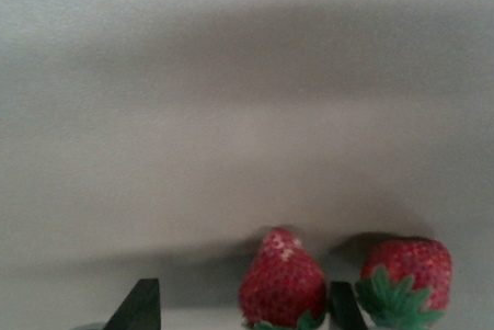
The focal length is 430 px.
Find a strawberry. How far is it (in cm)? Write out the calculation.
Pixel: (283, 296)
Opposite edges: (242, 283), (325, 283)
Apparent size = 325 − 242 = 83 px
Physical size ≈ 2.9 cm
Depth = focal length × physical size ÷ apparent size = 430 × 2.9 ÷ 83 = 15.0 cm
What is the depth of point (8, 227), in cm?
15.4
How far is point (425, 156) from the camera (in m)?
0.153
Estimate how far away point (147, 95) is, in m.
0.140
